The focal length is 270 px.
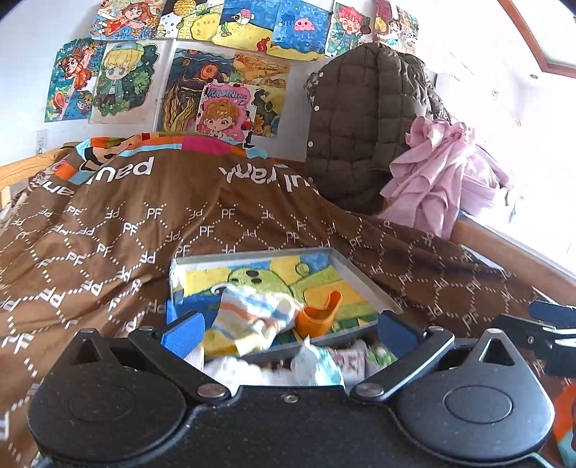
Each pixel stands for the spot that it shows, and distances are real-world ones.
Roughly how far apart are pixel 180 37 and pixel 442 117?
1.117 meters

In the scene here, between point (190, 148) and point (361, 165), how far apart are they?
0.530m

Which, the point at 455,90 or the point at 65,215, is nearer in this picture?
the point at 65,215

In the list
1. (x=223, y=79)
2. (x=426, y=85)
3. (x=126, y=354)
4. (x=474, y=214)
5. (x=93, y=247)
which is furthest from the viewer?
(x=223, y=79)

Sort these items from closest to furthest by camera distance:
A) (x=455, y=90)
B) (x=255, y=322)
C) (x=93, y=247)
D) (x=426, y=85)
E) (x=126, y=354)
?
(x=126, y=354) → (x=255, y=322) → (x=93, y=247) → (x=426, y=85) → (x=455, y=90)

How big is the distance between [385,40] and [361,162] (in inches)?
37.35

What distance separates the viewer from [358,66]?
76.6 centimetres

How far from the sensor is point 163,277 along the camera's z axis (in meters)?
0.455

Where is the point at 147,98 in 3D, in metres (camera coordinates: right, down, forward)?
(-0.590, -0.613, 0.858)

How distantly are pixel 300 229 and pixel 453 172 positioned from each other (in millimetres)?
432

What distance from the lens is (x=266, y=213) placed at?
63.9 cm

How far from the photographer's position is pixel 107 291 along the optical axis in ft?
1.132

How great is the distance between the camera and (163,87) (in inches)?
34.04

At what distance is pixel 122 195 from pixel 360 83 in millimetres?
806

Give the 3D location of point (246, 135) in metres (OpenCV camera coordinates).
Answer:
(-0.196, -0.490, 1.089)

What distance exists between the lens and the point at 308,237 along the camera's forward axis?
651 millimetres

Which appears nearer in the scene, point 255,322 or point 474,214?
point 255,322

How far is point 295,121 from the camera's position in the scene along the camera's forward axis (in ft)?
3.774

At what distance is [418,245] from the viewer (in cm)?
56.8

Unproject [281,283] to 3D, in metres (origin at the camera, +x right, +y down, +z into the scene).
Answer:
(-0.019, 0.068, 0.522)

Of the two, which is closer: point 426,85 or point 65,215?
point 65,215

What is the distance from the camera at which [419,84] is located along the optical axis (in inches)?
28.15

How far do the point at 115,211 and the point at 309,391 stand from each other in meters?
0.585
